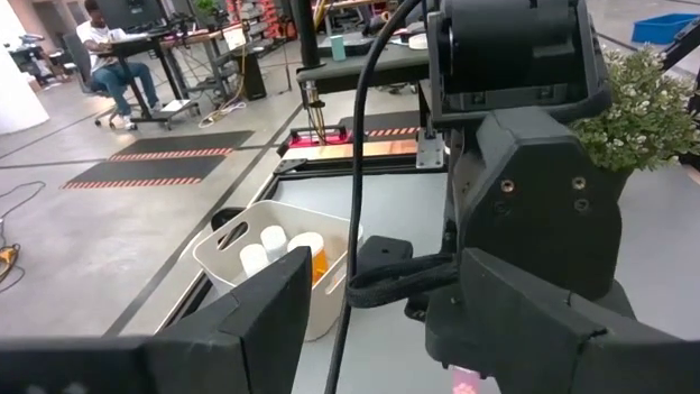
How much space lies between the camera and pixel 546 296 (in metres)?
0.072

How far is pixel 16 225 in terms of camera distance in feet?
8.036

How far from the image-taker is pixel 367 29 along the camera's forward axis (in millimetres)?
1154

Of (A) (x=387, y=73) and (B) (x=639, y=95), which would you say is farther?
(A) (x=387, y=73)

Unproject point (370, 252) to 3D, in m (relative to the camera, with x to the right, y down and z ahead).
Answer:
(0.018, 0.047, 0.308)

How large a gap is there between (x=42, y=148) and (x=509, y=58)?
4.823m

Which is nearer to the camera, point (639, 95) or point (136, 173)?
point (639, 95)

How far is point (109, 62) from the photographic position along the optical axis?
3.514m

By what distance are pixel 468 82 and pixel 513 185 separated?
0.258 ft

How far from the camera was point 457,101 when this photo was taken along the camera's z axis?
0.611 ft

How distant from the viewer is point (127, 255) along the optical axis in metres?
1.951

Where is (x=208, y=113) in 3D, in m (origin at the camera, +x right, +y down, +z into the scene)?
(-1.497, -0.877, 3.851)

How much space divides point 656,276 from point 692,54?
1.131 feet

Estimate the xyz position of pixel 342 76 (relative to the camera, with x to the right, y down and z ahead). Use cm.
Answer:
(-1.8, -30.5, 92.3)

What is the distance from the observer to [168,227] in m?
2.110

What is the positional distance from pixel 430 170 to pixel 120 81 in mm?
3903

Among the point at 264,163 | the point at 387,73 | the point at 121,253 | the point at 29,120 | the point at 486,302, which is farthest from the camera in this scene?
the point at 29,120

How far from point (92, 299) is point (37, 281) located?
0.451 meters

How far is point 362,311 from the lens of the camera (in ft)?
1.443

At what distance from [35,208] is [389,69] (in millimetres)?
2952

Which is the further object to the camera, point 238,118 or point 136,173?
point 238,118

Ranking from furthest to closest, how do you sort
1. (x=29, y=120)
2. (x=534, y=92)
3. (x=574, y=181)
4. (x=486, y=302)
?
(x=29, y=120), (x=534, y=92), (x=574, y=181), (x=486, y=302)

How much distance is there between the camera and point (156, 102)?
12.813 ft
